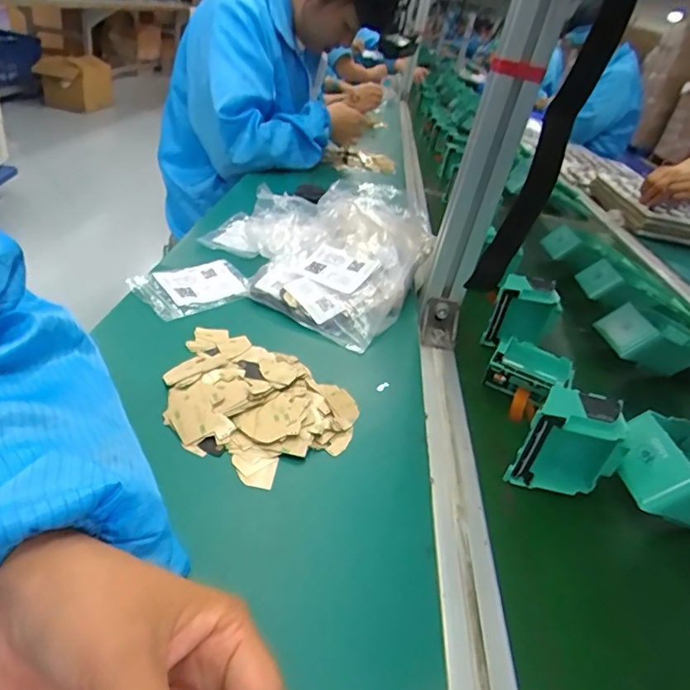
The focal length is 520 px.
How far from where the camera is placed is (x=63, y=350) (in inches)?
13.76

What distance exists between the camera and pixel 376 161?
3.768 ft

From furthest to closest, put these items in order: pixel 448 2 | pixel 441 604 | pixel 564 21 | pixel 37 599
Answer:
pixel 448 2
pixel 564 21
pixel 441 604
pixel 37 599

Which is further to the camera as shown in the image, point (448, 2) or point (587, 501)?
point (448, 2)

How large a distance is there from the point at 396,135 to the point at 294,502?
1.475 m

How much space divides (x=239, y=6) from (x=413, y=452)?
86.1cm

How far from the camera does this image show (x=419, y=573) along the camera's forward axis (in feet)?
1.034

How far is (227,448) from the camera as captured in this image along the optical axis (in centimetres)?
36.7

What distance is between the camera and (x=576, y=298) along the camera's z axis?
727 mm

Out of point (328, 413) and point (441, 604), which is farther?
point (328, 413)

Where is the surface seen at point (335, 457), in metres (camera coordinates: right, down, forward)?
(-0.007, 0.084, 0.384)

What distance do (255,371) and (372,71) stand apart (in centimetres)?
238.3

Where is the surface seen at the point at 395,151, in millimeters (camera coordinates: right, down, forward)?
(152, -585, 1562)

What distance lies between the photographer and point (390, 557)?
0.325 m

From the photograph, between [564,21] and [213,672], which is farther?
[564,21]

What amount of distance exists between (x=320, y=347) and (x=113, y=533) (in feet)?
0.972

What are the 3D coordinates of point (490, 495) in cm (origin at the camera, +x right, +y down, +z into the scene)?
(11.1, 11.5, 39.3)

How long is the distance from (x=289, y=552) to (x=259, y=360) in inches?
6.67

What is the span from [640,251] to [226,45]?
0.826m

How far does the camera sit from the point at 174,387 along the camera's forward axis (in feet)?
1.317

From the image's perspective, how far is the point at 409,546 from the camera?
0.331m

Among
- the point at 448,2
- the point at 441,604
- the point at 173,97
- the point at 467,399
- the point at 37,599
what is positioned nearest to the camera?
the point at 37,599

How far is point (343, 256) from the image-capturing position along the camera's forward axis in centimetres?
57.2
